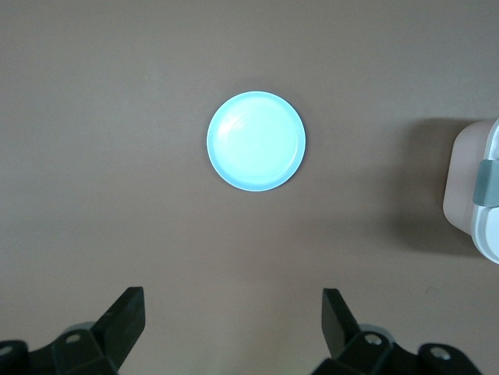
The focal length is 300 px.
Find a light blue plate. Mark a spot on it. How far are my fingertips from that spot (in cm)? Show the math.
Where the fingertips would meet: at (233, 305), depth ≈ 16.4 cm
Light blue plate: at (255, 140), depth ≈ 57.9 cm
Forward = object depth − fingertip depth = 57.9 − 16.4 = 41.5 cm
Right of the fingertips ≈ 1.7 cm
Down from the fingertips ≈ -15.9 cm
Total distance = √(forward² + right² + down²) = √(41.5² + 1.7² + (-15.9)²) = 44.5 cm
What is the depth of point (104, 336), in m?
0.114
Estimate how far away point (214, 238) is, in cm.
62.1
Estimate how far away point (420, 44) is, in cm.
53.6
